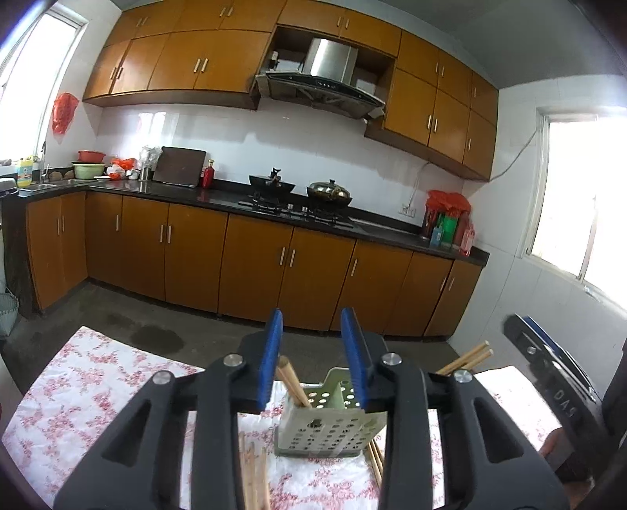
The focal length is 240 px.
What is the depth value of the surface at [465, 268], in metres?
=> 1.566
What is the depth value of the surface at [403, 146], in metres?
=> 1.674
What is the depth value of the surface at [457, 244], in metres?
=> 1.774
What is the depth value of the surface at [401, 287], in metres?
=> 1.534
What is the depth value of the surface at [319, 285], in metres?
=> 1.455
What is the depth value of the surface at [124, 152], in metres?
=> 1.498
